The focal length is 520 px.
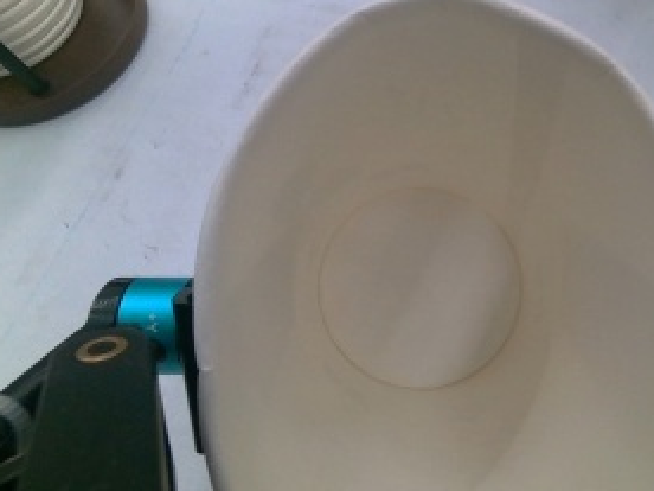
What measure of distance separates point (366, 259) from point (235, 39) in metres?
0.174

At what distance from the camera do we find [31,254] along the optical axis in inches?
8.53

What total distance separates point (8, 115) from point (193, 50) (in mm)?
83

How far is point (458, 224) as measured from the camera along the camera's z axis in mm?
114

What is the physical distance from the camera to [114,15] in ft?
0.812

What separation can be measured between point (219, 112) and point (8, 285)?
10.8cm

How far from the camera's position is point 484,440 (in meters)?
0.098

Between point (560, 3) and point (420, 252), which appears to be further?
point (560, 3)

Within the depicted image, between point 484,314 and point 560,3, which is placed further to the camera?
point 560,3

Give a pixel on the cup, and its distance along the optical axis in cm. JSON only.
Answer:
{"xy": [449, 304], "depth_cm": 11.5}

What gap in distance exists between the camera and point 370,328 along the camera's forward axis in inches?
4.60

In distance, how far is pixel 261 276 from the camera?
0.090 metres

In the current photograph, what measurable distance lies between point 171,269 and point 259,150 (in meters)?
0.135

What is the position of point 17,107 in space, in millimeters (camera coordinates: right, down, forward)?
(-132, -59, 235)

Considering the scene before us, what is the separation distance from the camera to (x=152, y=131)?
23.2 centimetres

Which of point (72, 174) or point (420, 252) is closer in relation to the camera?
point (420, 252)

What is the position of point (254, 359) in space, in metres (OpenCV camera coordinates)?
(-0.012, 0.019, 0.087)

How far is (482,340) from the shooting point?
113mm
